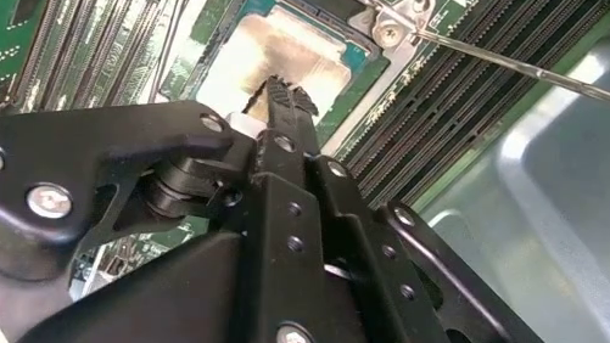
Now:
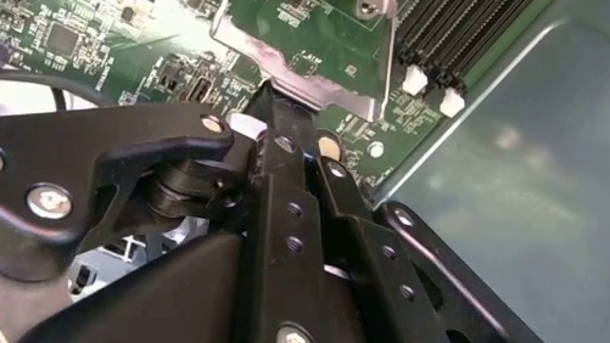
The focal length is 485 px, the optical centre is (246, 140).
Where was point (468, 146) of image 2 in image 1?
hidden
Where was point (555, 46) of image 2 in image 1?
[444, 239]
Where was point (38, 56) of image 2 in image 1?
out of view
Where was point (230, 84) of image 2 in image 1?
[150, 250]
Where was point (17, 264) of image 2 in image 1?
on the gripper
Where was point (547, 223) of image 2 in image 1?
out of view
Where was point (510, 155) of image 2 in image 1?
hidden
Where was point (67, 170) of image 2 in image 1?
on the gripper
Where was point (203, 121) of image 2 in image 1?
on the gripper
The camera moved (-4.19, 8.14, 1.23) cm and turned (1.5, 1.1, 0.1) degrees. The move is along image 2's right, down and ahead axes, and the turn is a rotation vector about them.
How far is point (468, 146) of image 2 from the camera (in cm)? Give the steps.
Same point in image 1: hidden, so can't triangulate
Depth ~ 21.3 cm
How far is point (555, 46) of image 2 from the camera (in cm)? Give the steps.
Same point in image 1: (444, 239)
Lens distortion: small
Without the rotation = (444, 239) rotated by (-1.5, -1.1, -0.1) degrees = (434, 251)
Disparity in y = 251 - 46 = 205 px
Pixels from centre = 251 - 140 = 111 px
Depth = (focal length * move down - pixels from centre * move ahead) / disparity = (485 * 8.14 - 111 * 1.23) / 205 = (3947.9 - 136.53) / 205 = 3811.37 / 205 = 18.6 cm
